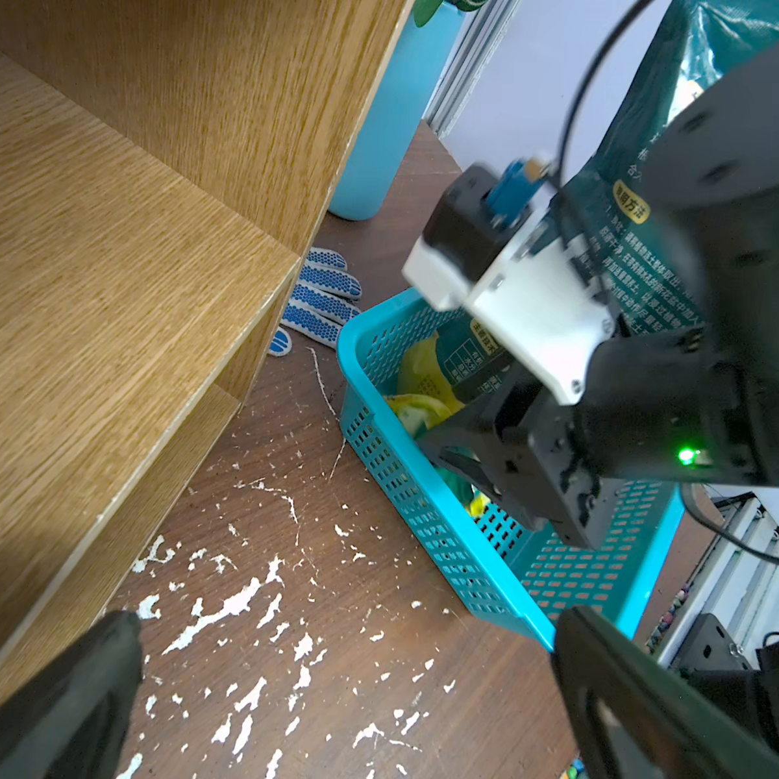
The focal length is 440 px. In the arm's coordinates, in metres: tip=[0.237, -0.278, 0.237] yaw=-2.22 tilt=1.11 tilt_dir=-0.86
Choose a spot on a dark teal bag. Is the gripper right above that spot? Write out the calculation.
Dark teal bag: pixel (714, 34)
Going straight down, the gripper lands at: (195, 676)
Offset right in the picture ≈ 0.157 m
Offset up in the picture ≈ 0.236 m
Picture right, in the arm's axes = (cos(yaw), sin(yaw)) = (cos(-2.22), sin(-2.22)) = (-0.605, -0.797)
Picture up, in the arm's axes = (-sin(yaw), cos(yaw)) = (0.797, -0.605)
Move = offset right * picture right + offset up * picture up = 0.157 * (-0.605, -0.797) + 0.236 * (0.797, -0.605) = (0.093, -0.268) m
Goal = tip + move = (0.237, -0.278) + (0.093, -0.268) = (0.330, -0.546) m
Length of the move = sqrt(0.093^2 + (-0.268)^2) = 0.284 m
Lined up (within 0.02 m)? 0.284 >= 0.02, so no
